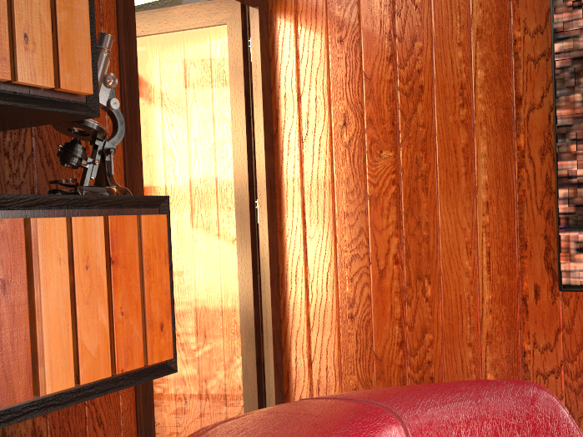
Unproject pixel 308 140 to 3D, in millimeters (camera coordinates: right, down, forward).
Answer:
(56, -263, 2507)

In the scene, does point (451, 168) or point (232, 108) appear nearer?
point (451, 168)

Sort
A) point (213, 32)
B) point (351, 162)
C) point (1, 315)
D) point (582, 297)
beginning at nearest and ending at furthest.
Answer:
point (1, 315), point (582, 297), point (351, 162), point (213, 32)

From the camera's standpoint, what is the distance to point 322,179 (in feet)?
8.14

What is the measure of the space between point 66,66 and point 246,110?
1246 millimetres

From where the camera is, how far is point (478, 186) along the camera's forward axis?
2.22 m

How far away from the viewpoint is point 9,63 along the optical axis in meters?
1.24

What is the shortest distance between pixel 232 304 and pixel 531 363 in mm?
1020

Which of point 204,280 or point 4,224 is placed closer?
point 4,224

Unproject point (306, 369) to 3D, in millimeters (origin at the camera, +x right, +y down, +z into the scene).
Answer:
(52, 518, 2529)

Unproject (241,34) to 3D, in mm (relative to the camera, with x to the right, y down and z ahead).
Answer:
(-172, -630, 2559)

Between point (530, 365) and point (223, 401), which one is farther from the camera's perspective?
point (223, 401)

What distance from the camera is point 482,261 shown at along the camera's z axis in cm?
222

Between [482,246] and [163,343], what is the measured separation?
1.09 m

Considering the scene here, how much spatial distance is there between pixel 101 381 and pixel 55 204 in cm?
36

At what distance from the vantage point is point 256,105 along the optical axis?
8.39 feet

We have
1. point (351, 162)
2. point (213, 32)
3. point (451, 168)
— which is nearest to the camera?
point (451, 168)

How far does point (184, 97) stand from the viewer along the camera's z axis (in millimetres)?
2645

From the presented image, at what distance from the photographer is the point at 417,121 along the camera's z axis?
231cm

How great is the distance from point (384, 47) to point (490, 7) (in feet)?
1.12

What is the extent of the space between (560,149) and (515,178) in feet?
0.57

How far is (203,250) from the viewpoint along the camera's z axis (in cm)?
263

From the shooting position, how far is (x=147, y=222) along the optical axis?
5.01 ft
